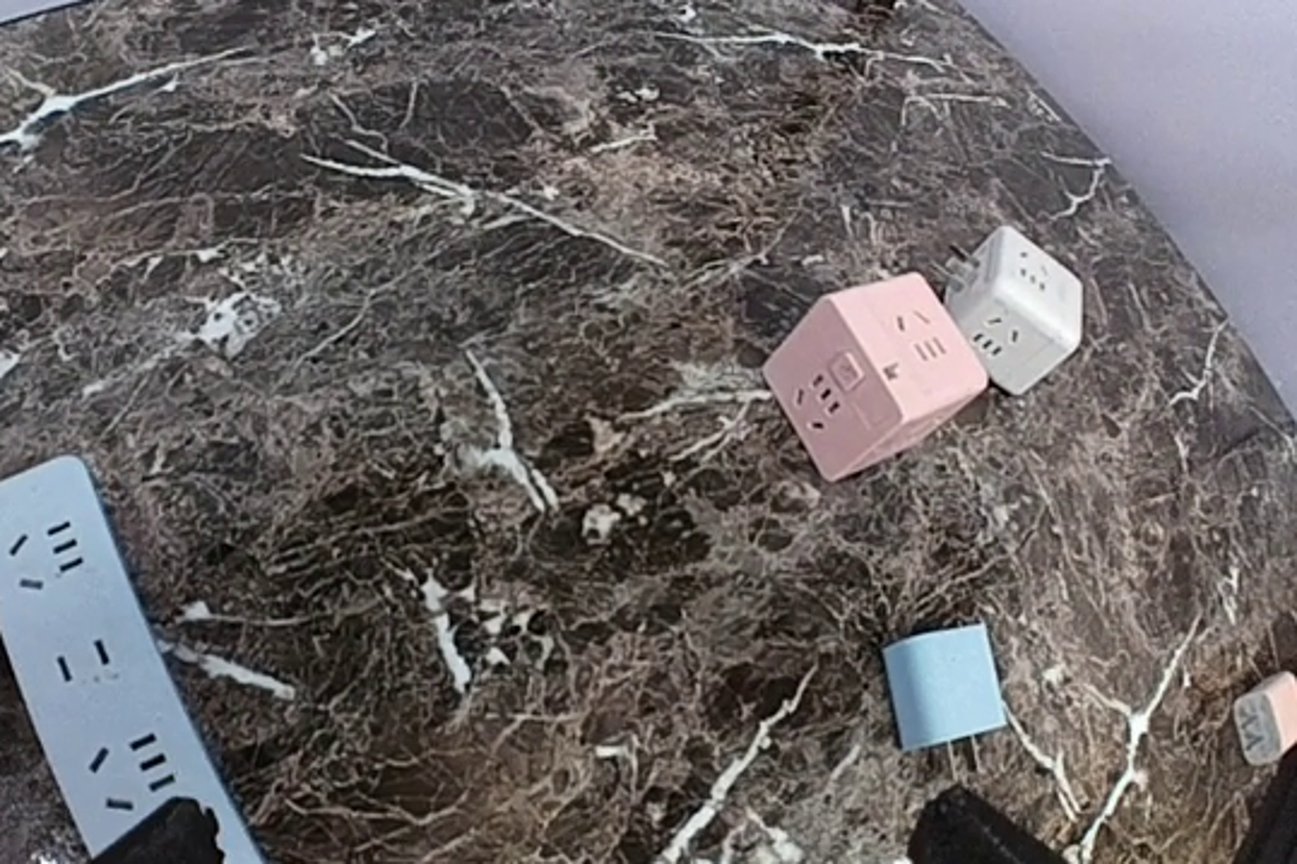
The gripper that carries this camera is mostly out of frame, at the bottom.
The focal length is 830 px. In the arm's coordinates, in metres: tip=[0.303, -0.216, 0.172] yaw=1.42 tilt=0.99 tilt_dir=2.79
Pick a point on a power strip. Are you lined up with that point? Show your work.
Power strip: at (123, 744)
Spot straight below the gripper: (427, 859)
Error right in the picture ≈ -0.090 m
Error up in the picture ≈ 0.023 m
Picture right, in the arm's axes = (cos(yaw), sin(yaw)) = (cos(1.42), sin(1.42)) = (0.150, 0.989)
Picture up, in the arm's axes = (-sin(yaw), cos(yaw)) = (-0.989, 0.150)
Move = error right × picture right + error up × picture up = -0.090 × (0.150, 0.989) + 0.023 × (-0.989, 0.150) = (-0.036, -0.086) m
Goal = tip + move = (0.303, -0.216) + (-0.036, -0.086) = (0.267, -0.302) m
Distance to move = √((-0.036)² + (-0.086)²) = 0.093 m
Lined up (within 0.02 m)? 0.093 ≥ 0.02, so no
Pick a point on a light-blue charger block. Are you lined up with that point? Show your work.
Light-blue charger block: at (946, 691)
Spot straight below the gripper: (427, 859)
Error right in the picture ≈ 0.182 m
Error up in the picture ≈ 0.050 m
Picture right, in the arm's axes = (cos(yaw), sin(yaw)) = (cos(1.42), sin(1.42)) = (0.150, 0.989)
Picture up, in the arm's axes = (-sin(yaw), cos(yaw)) = (-0.989, 0.150)
Move = error right × picture right + error up × picture up = 0.182 × (0.150, 0.989) + 0.050 × (-0.989, 0.150) = (-0.022, 0.187) m
Goal = tip + move = (0.303, -0.216) + (-0.022, 0.187) = (0.281, -0.029) m
Distance to move = √((-0.022)² + 0.187²) = 0.188 m
Lined up (within 0.02 m)? 0.188 ≥ 0.02, so no
